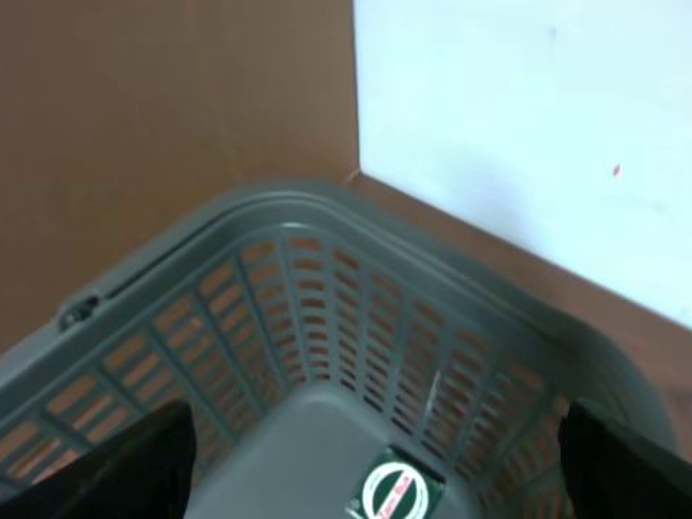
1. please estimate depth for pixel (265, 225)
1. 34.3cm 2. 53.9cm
1
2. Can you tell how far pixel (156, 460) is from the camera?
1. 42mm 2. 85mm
2
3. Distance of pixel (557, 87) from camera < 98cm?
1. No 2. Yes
2
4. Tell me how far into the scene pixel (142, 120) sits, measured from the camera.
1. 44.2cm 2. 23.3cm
1
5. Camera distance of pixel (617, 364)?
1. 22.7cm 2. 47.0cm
1
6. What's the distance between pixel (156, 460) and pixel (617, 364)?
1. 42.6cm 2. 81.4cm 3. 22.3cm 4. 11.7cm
3
